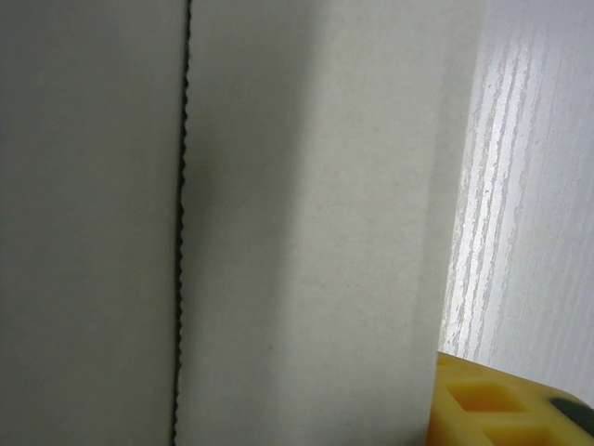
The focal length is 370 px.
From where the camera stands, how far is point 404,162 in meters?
0.053

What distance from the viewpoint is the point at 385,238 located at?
5.4 centimetres

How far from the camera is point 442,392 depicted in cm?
6.5

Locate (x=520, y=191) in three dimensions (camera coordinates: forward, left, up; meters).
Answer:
(0.149, -0.094, 0.013)

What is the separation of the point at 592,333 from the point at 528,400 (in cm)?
13.0

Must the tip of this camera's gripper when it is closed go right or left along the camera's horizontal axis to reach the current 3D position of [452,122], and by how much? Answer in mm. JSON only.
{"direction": "right", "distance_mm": 21}

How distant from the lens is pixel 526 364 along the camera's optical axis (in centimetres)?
15.9

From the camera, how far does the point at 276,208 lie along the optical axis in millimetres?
54

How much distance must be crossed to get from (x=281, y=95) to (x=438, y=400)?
0.056m

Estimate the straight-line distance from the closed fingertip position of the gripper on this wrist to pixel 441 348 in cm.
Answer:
9.3

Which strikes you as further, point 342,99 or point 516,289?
point 516,289

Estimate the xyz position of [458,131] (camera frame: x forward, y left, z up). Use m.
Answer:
(0.053, -0.024, 0.013)

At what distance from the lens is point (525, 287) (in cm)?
15.5

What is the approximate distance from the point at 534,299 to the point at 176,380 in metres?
0.153

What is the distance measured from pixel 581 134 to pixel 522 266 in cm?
5.8

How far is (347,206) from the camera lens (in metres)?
0.053

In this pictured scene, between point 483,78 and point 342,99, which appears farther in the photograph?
point 483,78

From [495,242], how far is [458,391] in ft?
0.339

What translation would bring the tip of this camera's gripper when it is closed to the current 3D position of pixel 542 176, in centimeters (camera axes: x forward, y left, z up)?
(5.5, -10.0, 5.4)

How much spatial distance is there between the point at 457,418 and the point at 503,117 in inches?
5.15

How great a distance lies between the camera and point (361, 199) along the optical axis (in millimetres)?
53

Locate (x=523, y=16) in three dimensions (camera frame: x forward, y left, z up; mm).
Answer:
(142, -91, 81)

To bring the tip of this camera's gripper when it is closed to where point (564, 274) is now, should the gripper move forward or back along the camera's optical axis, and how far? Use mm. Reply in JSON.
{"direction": "forward", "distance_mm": 60}

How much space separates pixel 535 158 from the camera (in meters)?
0.148

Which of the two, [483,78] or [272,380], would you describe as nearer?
[272,380]
